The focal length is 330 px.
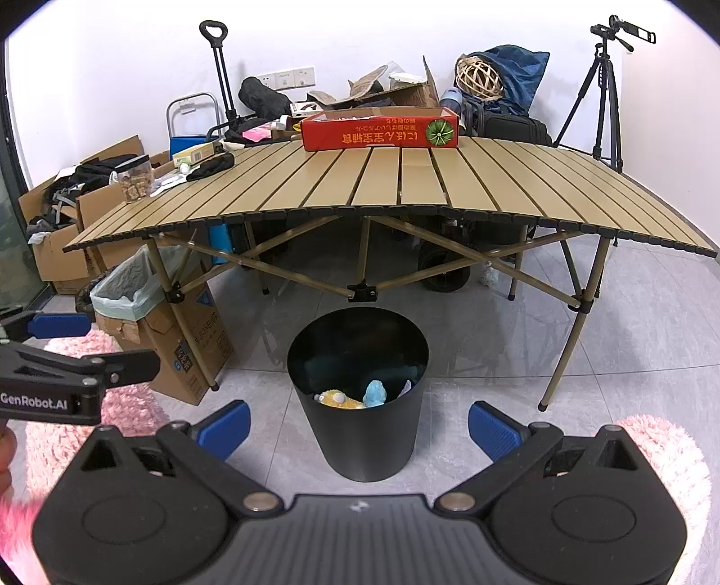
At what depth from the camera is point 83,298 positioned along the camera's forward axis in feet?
2.33

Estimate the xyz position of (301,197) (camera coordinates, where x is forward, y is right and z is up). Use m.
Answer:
(0.418, -0.080, 0.170)

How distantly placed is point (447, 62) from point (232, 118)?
892 mm

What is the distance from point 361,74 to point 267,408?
1307 millimetres

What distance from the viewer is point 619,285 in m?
1.04

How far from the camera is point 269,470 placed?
0.64 metres

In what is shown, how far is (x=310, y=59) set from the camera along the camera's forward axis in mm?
1068

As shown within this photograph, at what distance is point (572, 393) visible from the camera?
2.353ft

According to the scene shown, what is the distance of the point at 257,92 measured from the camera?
1089 millimetres

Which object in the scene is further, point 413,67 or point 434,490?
point 413,67

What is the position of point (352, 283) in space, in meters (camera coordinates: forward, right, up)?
(1.136, -0.029, 0.143)

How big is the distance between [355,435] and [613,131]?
4.147ft

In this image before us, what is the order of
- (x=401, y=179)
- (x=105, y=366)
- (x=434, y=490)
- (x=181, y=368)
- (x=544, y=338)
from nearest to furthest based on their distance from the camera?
1. (x=105, y=366)
2. (x=401, y=179)
3. (x=434, y=490)
4. (x=181, y=368)
5. (x=544, y=338)

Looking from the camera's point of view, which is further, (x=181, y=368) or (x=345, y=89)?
(x=345, y=89)

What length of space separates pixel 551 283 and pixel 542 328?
270 mm

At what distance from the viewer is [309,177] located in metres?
0.49

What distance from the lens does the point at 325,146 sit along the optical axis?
644 millimetres

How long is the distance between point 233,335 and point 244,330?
0.118ft

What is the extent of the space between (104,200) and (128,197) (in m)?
0.51

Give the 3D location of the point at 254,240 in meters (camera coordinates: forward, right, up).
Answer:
(0.992, -0.336, 0.264)

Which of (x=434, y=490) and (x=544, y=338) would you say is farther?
(x=544, y=338)

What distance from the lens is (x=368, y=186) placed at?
1.413 ft

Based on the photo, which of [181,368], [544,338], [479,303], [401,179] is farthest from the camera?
[479,303]
